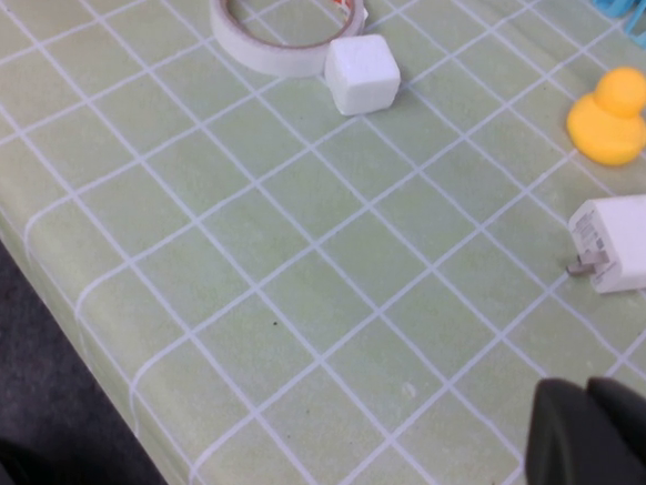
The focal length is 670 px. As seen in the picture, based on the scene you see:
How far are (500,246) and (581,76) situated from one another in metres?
0.154

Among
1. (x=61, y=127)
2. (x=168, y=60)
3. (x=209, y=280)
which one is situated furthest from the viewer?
(x=168, y=60)

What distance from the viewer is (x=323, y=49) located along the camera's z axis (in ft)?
1.308

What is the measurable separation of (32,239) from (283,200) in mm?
131

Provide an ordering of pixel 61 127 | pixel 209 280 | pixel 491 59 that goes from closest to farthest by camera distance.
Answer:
pixel 209 280 < pixel 61 127 < pixel 491 59

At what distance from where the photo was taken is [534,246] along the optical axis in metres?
0.377

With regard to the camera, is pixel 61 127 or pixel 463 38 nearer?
pixel 61 127

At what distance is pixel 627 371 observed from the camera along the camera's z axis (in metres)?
0.349

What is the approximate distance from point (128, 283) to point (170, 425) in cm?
7.4

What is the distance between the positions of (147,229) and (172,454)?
11.4 centimetres

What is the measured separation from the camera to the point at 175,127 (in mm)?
381

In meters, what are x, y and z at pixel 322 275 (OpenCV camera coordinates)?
(0.000, 0.017, 0.348)

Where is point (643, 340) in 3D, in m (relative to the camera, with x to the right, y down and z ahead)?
(0.168, 0.051, 0.359)

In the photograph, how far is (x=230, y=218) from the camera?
35.8 cm

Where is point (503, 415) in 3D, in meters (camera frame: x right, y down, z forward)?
(0.086, 0.083, 0.326)

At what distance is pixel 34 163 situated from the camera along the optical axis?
35.6 cm

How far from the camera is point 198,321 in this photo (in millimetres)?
326

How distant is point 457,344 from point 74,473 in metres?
0.881

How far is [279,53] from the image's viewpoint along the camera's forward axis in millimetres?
398

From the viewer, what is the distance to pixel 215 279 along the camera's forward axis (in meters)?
0.339

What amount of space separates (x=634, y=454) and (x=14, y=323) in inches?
47.07

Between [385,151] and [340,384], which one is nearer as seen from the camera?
[340,384]

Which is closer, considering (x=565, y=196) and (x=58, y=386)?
(x=565, y=196)
